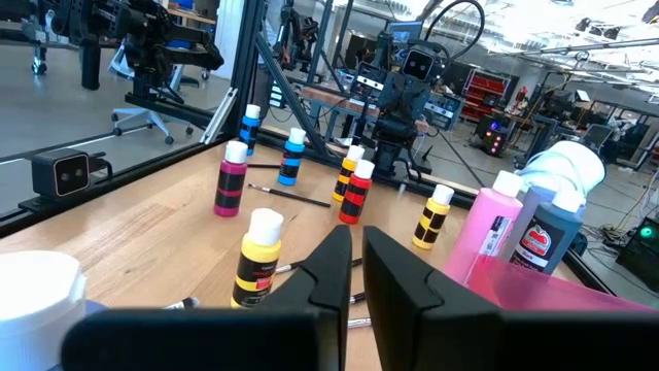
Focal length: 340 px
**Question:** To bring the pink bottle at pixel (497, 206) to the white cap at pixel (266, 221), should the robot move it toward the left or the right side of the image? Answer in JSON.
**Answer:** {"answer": "left"}

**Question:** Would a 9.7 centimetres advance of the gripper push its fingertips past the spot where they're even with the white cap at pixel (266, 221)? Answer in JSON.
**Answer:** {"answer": false}

